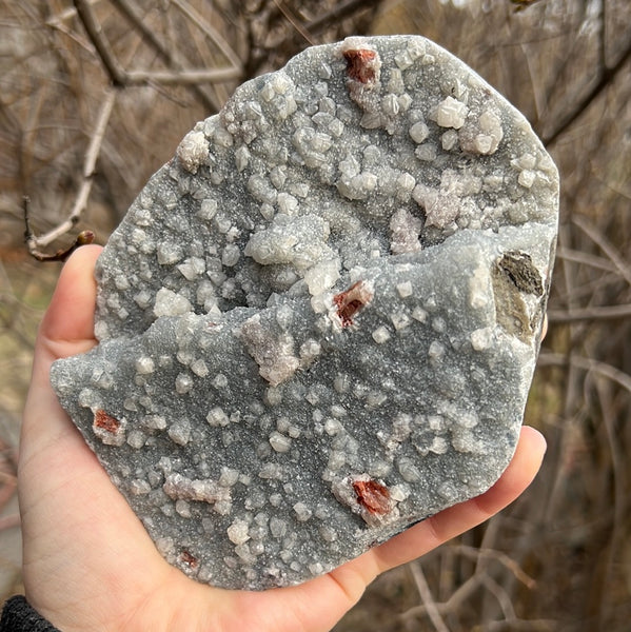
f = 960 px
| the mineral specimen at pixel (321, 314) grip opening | 118 mm |
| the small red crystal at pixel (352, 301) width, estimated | 7 mm |
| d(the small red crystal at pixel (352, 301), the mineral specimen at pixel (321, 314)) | 9 mm |
